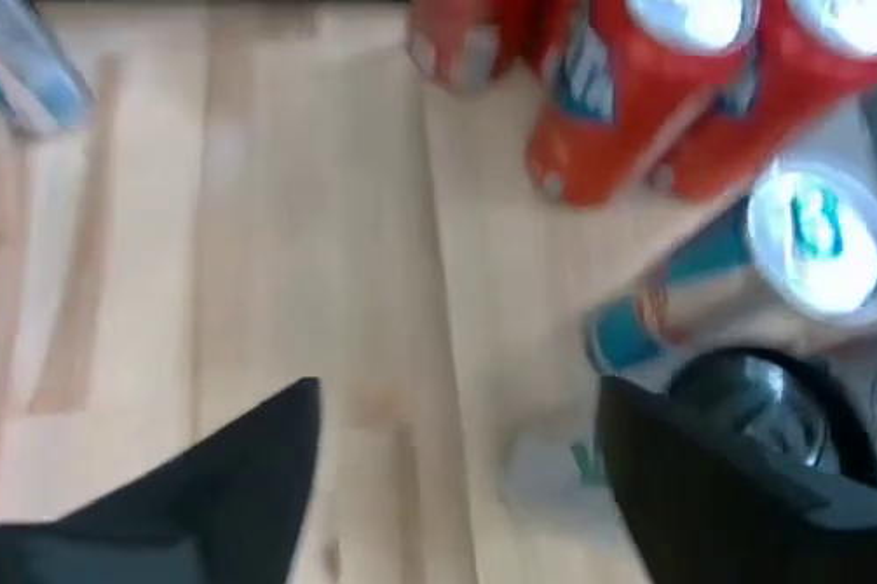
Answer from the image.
If this photo were flipped left-to-right, on which side would the red cola can at (658,53) appear, left or right?
Answer: left
If the gripper pushed the red cola can at (658,53) sideways away from itself, which way would the red cola can at (658,53) slide, left or right, from the camera's view?
Answer: right
